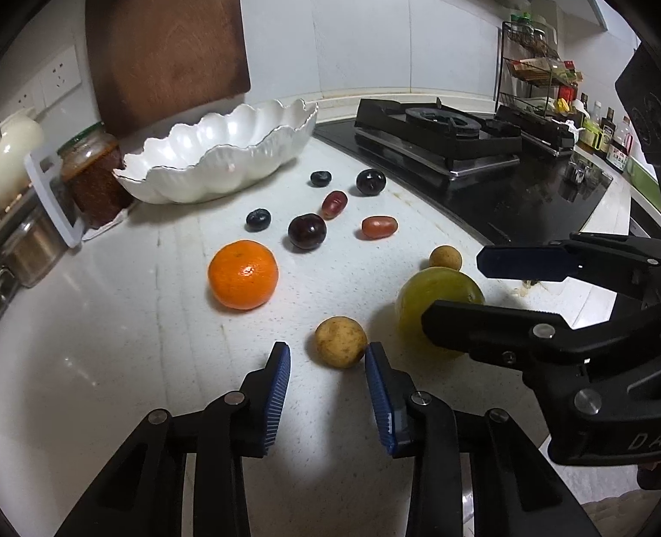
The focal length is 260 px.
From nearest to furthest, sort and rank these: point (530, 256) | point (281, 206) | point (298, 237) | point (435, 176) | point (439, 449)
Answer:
point (439, 449)
point (530, 256)
point (298, 237)
point (281, 206)
point (435, 176)

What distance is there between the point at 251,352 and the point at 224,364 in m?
0.018

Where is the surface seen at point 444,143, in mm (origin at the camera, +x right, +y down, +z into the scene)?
(127, -141, 252)

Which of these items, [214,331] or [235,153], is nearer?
[214,331]

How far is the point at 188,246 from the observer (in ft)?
0.714

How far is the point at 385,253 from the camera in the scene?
0.194 m

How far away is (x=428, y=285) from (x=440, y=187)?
18.4 centimetres

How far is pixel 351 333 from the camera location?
125 mm

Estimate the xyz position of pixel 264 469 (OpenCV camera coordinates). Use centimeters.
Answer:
(-3.1, 9.5, 9.6)

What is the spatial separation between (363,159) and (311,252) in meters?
0.184

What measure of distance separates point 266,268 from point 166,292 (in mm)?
97

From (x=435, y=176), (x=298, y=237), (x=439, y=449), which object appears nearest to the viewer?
(x=439, y=449)

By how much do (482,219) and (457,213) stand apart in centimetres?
2.5

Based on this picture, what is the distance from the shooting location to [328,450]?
103 millimetres

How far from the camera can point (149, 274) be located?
196mm

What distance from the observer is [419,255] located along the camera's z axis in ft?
0.627

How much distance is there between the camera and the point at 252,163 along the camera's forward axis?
0.771ft

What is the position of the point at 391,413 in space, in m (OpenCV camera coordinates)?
(0.018, 0.043, 0.069)

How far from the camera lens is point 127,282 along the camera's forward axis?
0.627ft

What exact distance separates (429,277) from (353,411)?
2.99 inches

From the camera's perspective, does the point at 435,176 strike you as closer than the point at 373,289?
No

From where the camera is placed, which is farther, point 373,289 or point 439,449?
point 373,289

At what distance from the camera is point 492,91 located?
0.651 m
